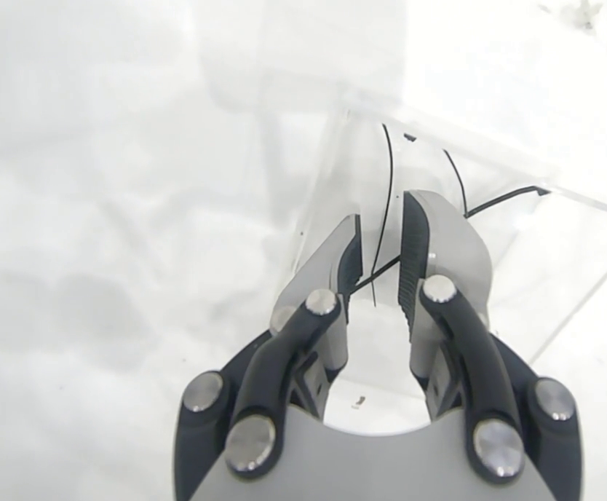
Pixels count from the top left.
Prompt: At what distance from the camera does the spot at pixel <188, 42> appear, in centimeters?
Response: About 11.1 cm.

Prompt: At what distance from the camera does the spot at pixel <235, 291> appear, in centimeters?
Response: About 16.6 cm.

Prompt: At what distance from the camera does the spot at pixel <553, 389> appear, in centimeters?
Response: About 6.4 cm.

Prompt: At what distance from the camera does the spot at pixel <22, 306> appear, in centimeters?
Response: About 19.1 cm.

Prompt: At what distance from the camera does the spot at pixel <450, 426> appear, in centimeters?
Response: About 6.1 cm.

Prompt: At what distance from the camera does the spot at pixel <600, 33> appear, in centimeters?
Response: About 7.9 cm.

